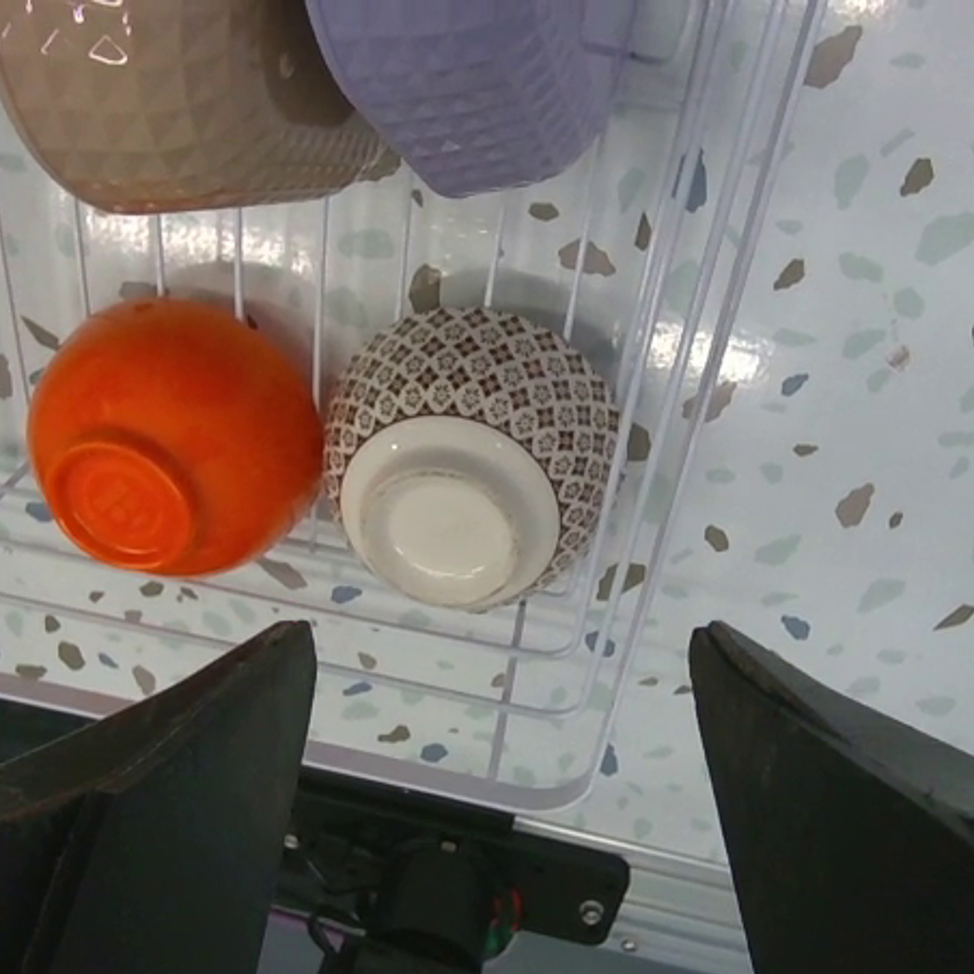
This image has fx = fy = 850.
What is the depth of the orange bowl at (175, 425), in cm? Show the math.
True span ≈ 9.9 cm
Edges: (175, 298), (175, 574)
Span in the image = 574 − 298 = 276 px
Depth = focal length × true span ÷ span in the image = 850 × 9.9 ÷ 276 = 30.5 cm
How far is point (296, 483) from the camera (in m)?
0.318
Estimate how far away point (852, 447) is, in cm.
32.9
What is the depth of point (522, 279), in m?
0.313
